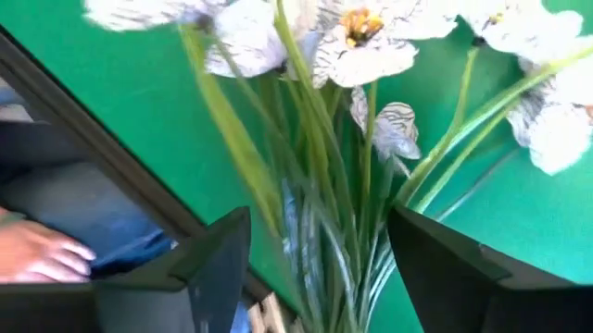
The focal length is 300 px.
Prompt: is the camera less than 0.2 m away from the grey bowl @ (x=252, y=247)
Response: This photo doesn't show any grey bowl.

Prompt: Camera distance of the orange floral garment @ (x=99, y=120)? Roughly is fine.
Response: No orange floral garment in view, so I can't say.

